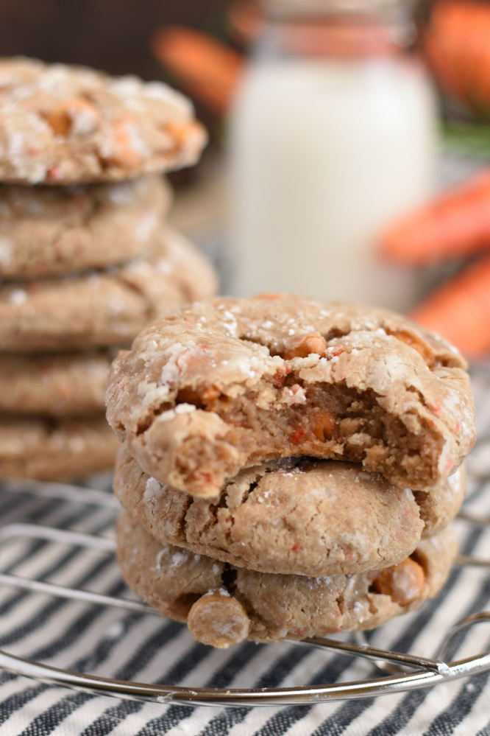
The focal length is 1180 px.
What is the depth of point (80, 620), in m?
0.264
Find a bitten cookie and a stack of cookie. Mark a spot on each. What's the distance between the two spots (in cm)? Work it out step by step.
Bitten cookie: at (290, 392), depth ~ 22.4 cm
Stack of cookie: at (287, 466), depth ~ 23.1 cm
Offset across the image ~ 1.5 cm
Depth offset = 23.1 - 22.4 = 0.7 cm
Straight-line distance = sqrt(offset across the image**2 + depth offset**2) = sqrt(1.5**2 + 0.7**2) = 1.7 cm
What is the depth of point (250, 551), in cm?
21.8
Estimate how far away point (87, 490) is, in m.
0.312
